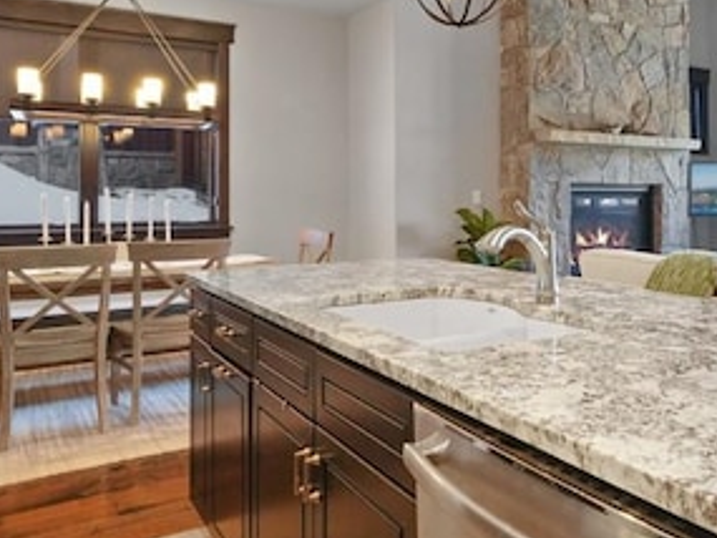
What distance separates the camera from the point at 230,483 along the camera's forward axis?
7.66 feet

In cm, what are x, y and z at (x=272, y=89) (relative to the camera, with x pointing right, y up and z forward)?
(-67, 151, 598)

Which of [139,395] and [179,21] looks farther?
[179,21]

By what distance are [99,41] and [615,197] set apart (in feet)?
15.0

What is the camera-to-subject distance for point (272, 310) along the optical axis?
6.23 feet

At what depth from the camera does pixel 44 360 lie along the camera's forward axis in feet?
12.9

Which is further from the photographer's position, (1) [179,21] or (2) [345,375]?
(1) [179,21]

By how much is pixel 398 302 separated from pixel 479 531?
1.22 m

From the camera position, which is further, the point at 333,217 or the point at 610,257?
the point at 333,217

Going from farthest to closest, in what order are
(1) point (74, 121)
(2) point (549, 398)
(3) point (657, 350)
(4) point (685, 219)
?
(4) point (685, 219) > (1) point (74, 121) > (3) point (657, 350) > (2) point (549, 398)

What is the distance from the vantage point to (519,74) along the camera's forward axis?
5892 millimetres

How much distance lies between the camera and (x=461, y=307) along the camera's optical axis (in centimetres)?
214

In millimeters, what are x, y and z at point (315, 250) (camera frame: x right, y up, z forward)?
(-234, 141, 4681)

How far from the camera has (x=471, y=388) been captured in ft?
3.60

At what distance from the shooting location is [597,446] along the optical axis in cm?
83

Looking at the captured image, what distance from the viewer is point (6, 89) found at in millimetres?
5334

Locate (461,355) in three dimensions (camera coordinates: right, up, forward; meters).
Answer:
(0.20, -0.15, 1.31)

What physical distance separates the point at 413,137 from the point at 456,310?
3669mm

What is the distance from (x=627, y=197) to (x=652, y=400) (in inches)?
239

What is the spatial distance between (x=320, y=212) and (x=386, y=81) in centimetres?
129

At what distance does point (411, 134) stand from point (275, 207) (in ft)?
4.24

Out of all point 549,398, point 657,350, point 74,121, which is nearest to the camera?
point 549,398

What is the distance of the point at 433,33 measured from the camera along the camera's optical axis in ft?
18.4
